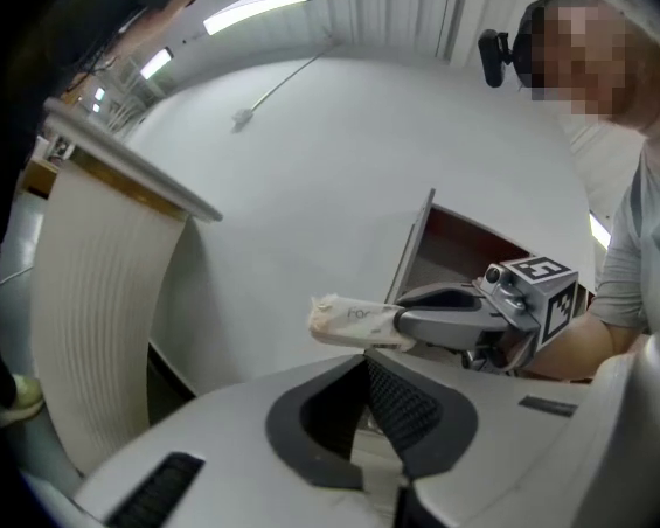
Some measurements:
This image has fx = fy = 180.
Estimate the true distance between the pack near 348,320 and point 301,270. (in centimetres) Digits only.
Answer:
37.7
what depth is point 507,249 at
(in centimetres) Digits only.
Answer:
32.1
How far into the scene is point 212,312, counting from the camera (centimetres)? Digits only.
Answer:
55.4
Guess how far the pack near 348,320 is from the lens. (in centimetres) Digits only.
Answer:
15.8
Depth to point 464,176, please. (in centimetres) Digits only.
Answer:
48.1
